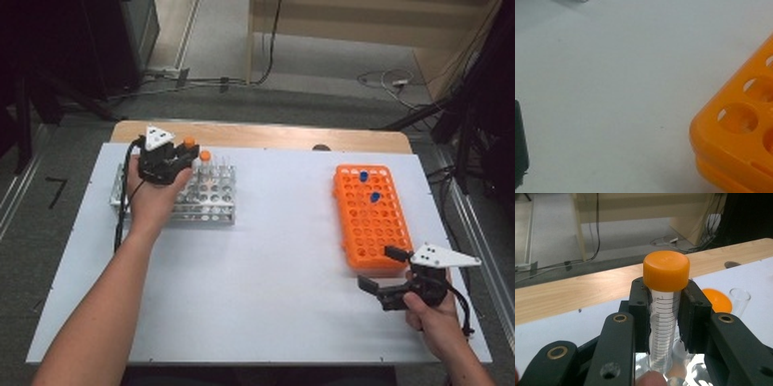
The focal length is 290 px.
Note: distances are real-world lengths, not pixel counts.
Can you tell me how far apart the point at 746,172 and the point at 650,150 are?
0.08m

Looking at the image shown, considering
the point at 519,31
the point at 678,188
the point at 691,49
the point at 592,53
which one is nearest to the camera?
the point at 678,188

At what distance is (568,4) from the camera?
346 mm

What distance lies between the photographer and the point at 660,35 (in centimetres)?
27.2

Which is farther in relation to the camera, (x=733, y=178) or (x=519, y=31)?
(x=519, y=31)

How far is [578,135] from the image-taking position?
0.675ft

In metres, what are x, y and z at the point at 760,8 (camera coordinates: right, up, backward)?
(0.108, 0.081, -0.275)

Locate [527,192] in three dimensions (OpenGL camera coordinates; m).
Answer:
(-0.072, -0.060, -0.181)

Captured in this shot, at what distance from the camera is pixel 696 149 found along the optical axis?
133mm

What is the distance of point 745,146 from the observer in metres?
0.12

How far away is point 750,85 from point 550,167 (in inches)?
5.25

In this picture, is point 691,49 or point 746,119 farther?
point 691,49

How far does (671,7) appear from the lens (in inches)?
11.93

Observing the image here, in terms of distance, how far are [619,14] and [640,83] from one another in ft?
0.37

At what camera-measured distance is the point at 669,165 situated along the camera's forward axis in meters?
0.18

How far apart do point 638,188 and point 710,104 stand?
0.07m

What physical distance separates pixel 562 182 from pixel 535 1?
263 millimetres

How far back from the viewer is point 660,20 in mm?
289

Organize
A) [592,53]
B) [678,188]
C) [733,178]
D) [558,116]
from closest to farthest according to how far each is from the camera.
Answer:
[733,178] → [678,188] → [558,116] → [592,53]

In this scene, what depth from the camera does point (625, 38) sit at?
27.9 centimetres

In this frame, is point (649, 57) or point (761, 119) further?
point (649, 57)

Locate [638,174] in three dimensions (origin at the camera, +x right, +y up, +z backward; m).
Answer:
(-0.003, -0.048, -0.176)

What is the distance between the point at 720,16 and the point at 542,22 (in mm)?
190
